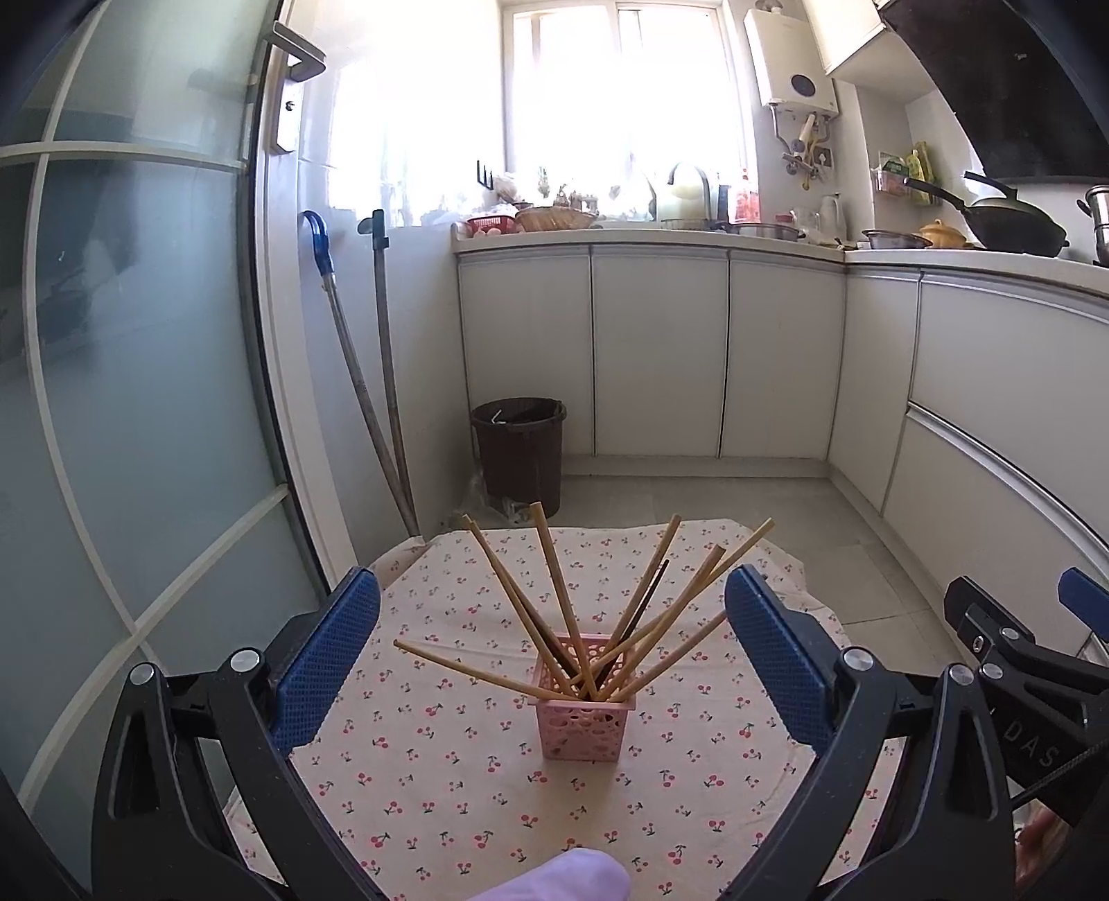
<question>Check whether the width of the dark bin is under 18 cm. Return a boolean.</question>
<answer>false</answer>
